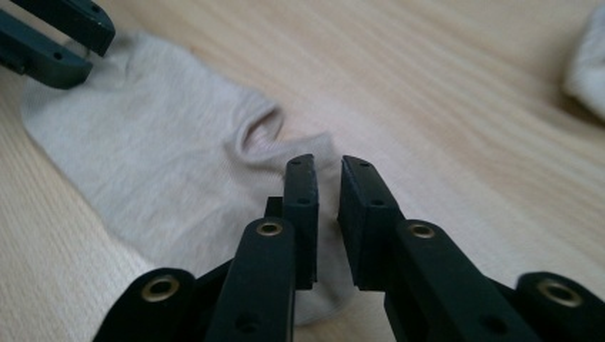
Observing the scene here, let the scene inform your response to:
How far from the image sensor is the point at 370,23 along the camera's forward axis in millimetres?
175

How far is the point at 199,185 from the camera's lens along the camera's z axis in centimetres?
12.1

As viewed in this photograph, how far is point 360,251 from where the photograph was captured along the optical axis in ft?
0.250

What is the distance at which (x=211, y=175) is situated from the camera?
0.123m

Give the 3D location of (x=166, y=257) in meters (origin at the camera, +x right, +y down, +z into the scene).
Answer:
(-0.048, 0.031, 0.110)

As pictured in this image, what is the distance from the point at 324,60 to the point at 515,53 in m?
0.102

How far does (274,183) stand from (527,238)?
97 millimetres

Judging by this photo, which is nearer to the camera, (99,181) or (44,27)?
(99,181)

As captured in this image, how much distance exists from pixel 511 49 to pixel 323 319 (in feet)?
0.550

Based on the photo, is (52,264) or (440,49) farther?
(440,49)

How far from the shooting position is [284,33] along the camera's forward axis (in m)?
0.171

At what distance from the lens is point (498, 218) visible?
0.393 ft

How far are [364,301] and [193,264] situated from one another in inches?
2.29

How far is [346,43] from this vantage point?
0.547ft

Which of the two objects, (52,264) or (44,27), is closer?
(52,264)

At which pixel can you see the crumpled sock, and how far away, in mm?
(588,57), 134 mm

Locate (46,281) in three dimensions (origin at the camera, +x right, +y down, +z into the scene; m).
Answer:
(-0.091, 0.040, 0.110)

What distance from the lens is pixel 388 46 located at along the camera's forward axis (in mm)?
166
